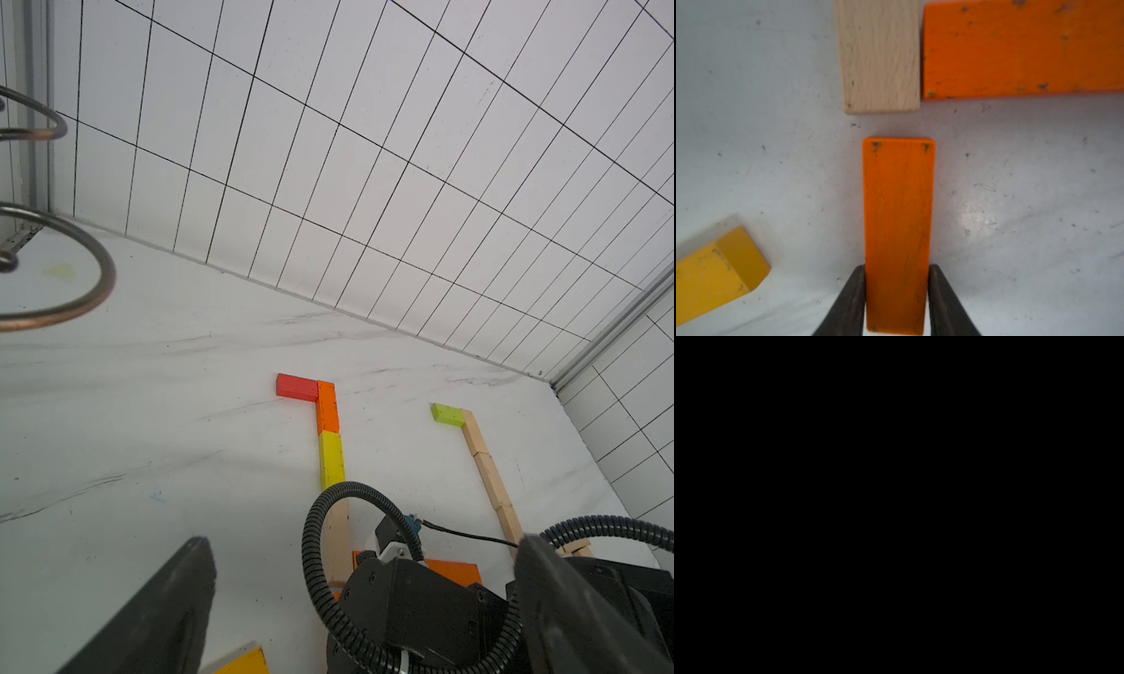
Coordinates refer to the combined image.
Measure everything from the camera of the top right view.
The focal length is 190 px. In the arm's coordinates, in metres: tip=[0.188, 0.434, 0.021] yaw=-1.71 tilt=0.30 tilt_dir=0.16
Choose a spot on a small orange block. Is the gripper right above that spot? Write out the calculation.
Small orange block: pixel (897, 218)
Going straight down, the gripper lands at: (898, 274)
Gap right in the image ≈ 0.001 m
Gap up in the image ≈ 0.034 m
Image right, in the arm's axes = (cos(yaw), sin(yaw)) = (cos(-1.71), sin(-1.71)) = (-0.139, -0.990)
Image up, in the arm's axes = (-sin(yaw), cos(yaw)) = (0.990, -0.139)
Move = gap right × image right + gap up × image up = 0.001 × (-0.139, -0.990) + 0.034 × (0.990, -0.139) = (0.034, -0.006) m
Goal = tip + move = (0.188, 0.434) + (0.034, -0.006) = (0.222, 0.428) m
Length of the move = √(0.034² + (-0.006)²) = 0.035 m
Lined up (within 0.02 m)? 0.035 ≥ 0.02, so no
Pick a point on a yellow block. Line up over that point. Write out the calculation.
Yellow block: pixel (693, 279)
Going straight down, the gripper lands at: (898, 274)
Gap right in the image ≈ -0.097 m
Gap up in the image ≈ 0.001 m
Image right, in the arm's axes = (cos(yaw), sin(yaw)) = (cos(-1.71), sin(-1.71)) = (-0.139, -0.990)
Image up, in the arm's axes = (-sin(yaw), cos(yaw)) = (0.990, -0.139)
Move = gap right × image right + gap up × image up = -0.097 × (-0.139, -0.990) + 0.001 × (0.990, -0.139) = (0.014, 0.096) m
Goal = tip + move = (0.188, 0.434) + (0.014, 0.096) = (0.202, 0.530) m
Length of the move = √(0.014² + 0.096²) = 0.097 m
Lined up to begin with (within 0.02 m)? 0.097 ≥ 0.02, so no
